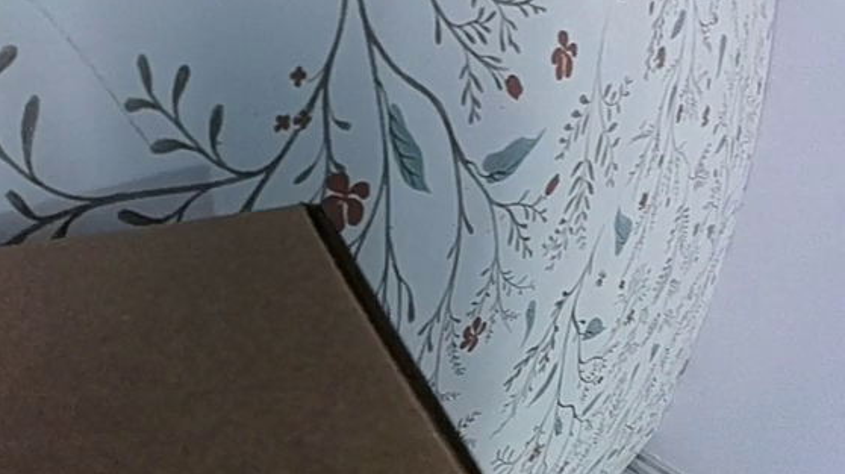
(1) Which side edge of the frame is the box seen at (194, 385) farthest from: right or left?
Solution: Right
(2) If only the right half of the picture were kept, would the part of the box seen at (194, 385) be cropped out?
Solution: Yes
